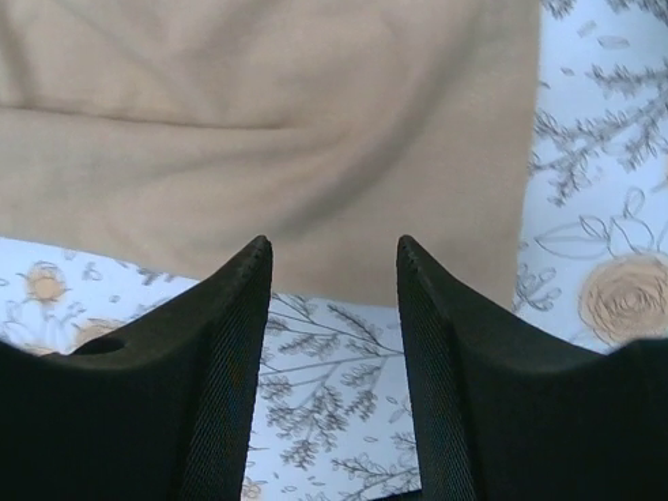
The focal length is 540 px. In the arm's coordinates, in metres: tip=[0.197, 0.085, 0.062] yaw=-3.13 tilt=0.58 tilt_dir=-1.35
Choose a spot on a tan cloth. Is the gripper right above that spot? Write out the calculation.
Tan cloth: at (178, 52)
Spot straight below the gripper: (353, 192)
Error right in the picture ≈ -0.063 m
Error up in the picture ≈ 0.050 m
Picture right, in the arm's axes = (cos(yaw), sin(yaw)) = (cos(-3.13), sin(-3.13)) = (-1.000, -0.012)
Picture up, in the arm's axes = (-sin(yaw), cos(yaw)) = (0.012, -1.000)
Move = error right × picture right + error up × picture up = -0.063 × (-1.000, -0.012) + 0.050 × (0.012, -1.000) = (0.064, -0.049) m
New position = tip + move = (0.197, 0.085) + (0.064, -0.049) = (0.261, 0.036) m
Distance to move = √(0.064² + (-0.049)²) = 0.081 m
Lined up (within 0.02 m)? 0.081 ≥ 0.02, so no
